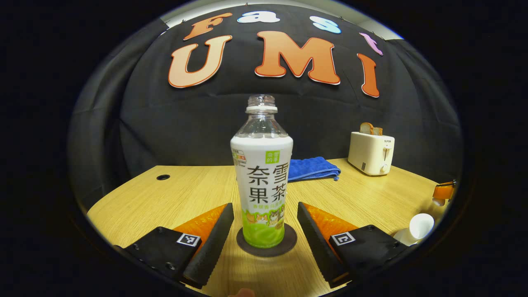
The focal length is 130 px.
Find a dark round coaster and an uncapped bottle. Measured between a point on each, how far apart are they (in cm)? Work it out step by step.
Dark round coaster: pixel (289, 246), depth ≈ 14.8 cm
Uncapped bottle: pixel (261, 181), depth ≈ 12.3 cm
Offset in the image plane ≈ 13.7 cm
Depth offset = 14.8 − 12.3 = 2.5 cm
Total distance = √(offset in the image plane² + depth offset²) = √(13.7² + 2.5²) = 13.9 cm
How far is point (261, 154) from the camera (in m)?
0.12
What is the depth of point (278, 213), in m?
0.14
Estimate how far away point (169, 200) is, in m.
0.25
